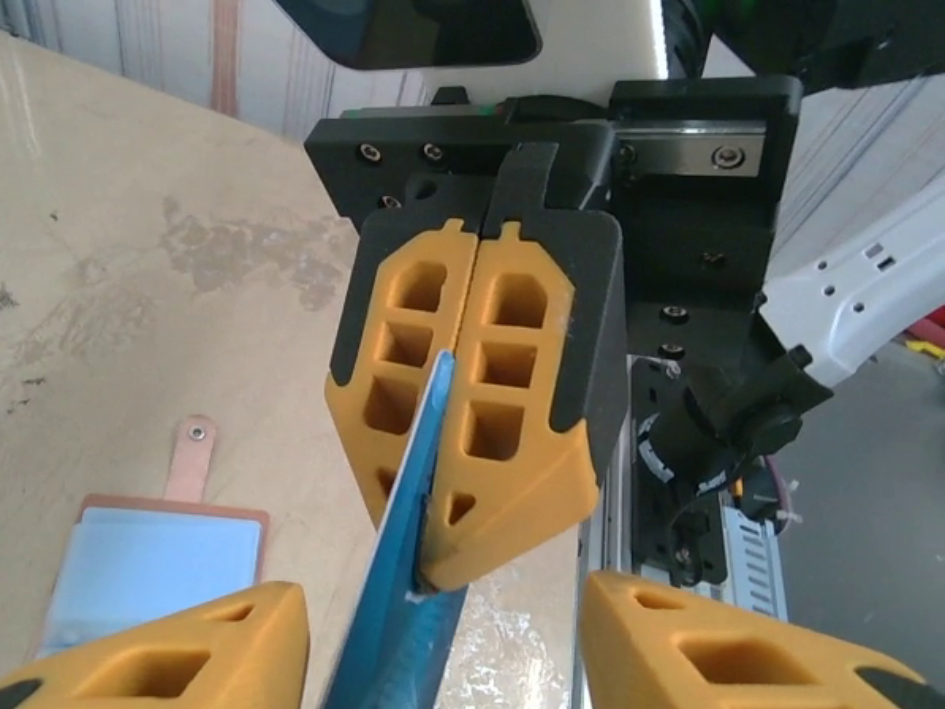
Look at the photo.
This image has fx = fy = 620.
Is the pixel column number of the card holder near (154, 570) higher than that of the image's centre column? Format: JSON
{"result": "no"}
Which image half, right or left, should the arm drop a lid in so it is on the other side from the part of the card holder near (154, 570)? Format: JSON
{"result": "right"}
